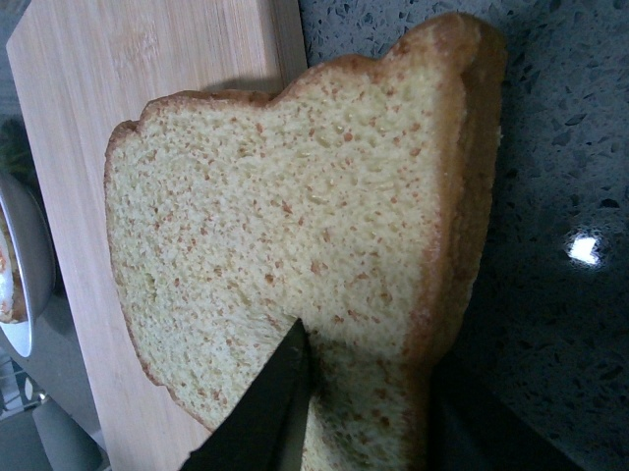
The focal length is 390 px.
**Along the viewing direction, how far away is the spot at (455, 298), in centimeters? Just the number.**
7.4

**I wonder if the spot at (390, 260) is further away from the camera than the spot at (98, 361).**
no

**Less than 5cm between the lens and the spot at (574, 366)?**
no

**What's the distance to the spot at (240, 410) from the camera position, in centimeters? Just the number.**
6.7

**How far away does the spot at (388, 347) sit from the point where this was shot, in centimeters? Just the number.**
7.8

**The spot at (491, 434) is less than 4.3cm from camera, true?**
no

**Give an estimate of the distance between the spot at (574, 366) and the spot at (390, 260). Give it in centimeters. Just the number.**
5.2

